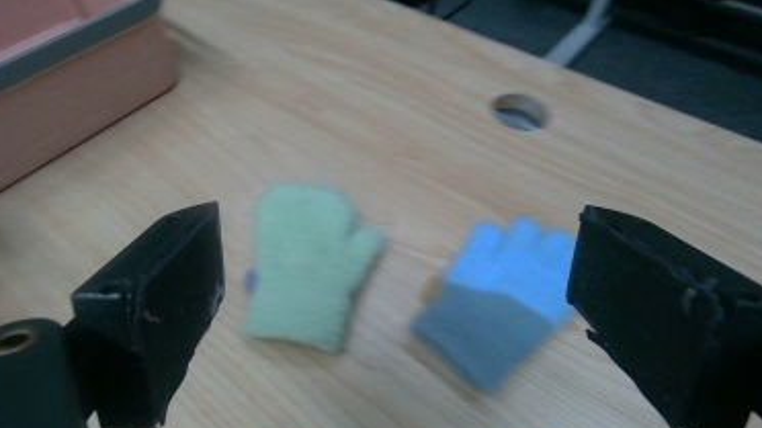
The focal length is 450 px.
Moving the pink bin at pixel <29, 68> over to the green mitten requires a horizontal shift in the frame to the right.
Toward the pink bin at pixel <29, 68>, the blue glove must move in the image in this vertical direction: up.
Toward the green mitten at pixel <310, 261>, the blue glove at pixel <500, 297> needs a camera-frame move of 115 millimeters to the left, 21 millimeters up and 8 millimeters forward.
